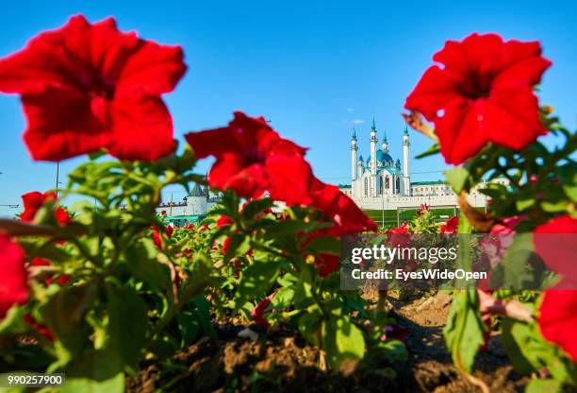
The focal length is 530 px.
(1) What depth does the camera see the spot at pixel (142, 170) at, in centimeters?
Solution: approx. 30.0 cm
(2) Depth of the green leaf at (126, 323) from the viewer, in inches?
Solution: approx. 11.7 in
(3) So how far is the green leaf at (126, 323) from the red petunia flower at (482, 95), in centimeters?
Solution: approx. 23.9 cm
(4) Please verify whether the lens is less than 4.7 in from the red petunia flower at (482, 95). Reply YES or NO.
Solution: NO
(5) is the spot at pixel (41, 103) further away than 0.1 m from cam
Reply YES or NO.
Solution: YES
